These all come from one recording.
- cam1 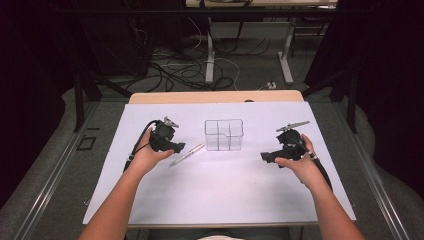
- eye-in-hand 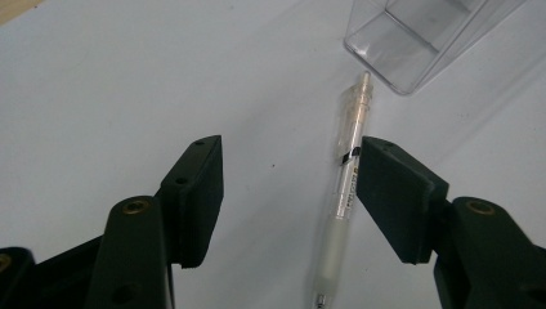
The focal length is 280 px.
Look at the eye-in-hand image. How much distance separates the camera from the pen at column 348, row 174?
approx. 16.6 centimeters
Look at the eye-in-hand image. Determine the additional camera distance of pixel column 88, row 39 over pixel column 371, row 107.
approx. 3.1 centimeters
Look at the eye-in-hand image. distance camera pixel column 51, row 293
approx. 6.3 centimeters
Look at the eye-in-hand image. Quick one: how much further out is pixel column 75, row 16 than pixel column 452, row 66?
approx. 3.4 centimeters
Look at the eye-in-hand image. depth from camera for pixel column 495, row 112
approx. 17.2 centimeters
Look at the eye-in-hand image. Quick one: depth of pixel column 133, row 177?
approx. 17.3 centimeters
